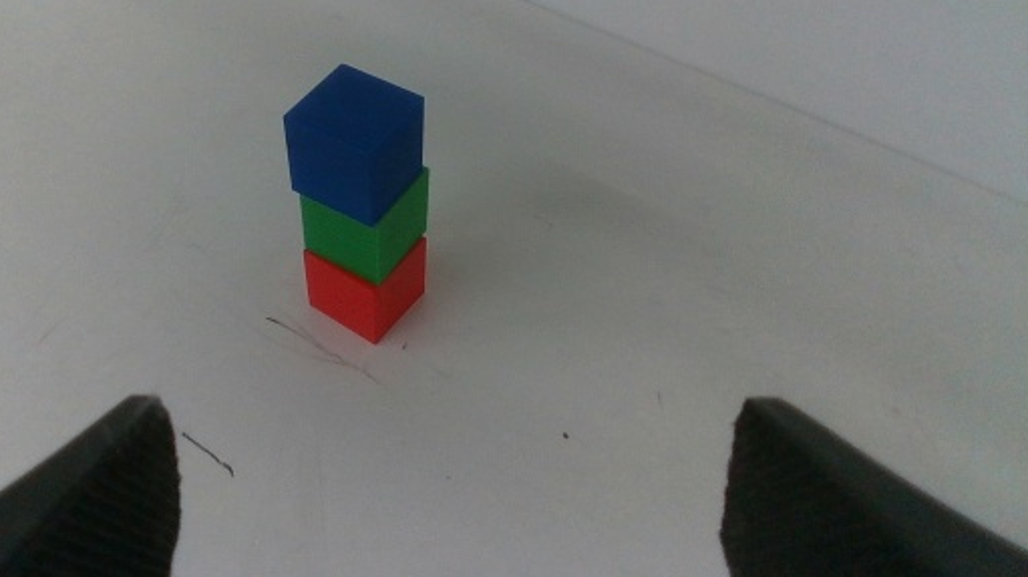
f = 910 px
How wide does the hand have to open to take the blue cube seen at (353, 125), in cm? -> 7.4 centimetres
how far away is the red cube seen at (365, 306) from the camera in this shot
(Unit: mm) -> 511 millimetres
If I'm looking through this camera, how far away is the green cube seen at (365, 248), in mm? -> 474 millimetres
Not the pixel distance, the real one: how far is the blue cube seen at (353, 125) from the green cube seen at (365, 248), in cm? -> 7.4 centimetres
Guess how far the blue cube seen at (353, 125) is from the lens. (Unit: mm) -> 431 millimetres
